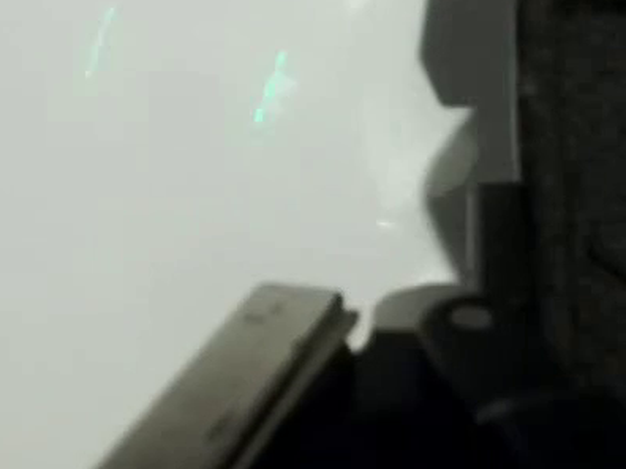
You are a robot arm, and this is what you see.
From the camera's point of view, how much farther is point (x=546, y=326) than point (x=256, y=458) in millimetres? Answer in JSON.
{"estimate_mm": 40}

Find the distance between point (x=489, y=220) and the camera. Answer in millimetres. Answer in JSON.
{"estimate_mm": 146}

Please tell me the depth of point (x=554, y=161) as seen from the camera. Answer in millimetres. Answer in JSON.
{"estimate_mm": 152}

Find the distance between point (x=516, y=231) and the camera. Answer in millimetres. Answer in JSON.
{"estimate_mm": 145}

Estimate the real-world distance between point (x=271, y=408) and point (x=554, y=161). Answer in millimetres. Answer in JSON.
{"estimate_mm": 61}

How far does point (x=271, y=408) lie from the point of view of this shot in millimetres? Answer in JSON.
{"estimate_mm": 109}

